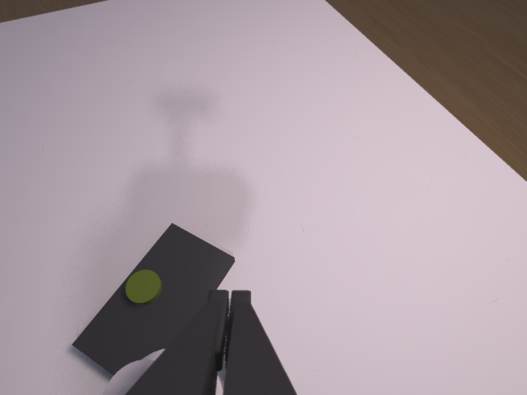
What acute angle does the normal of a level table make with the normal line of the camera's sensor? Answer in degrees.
33
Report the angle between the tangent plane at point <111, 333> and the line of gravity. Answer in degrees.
90
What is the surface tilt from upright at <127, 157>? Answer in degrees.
90
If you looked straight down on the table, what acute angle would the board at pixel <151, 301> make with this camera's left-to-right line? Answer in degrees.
60
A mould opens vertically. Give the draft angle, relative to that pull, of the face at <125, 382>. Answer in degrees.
90
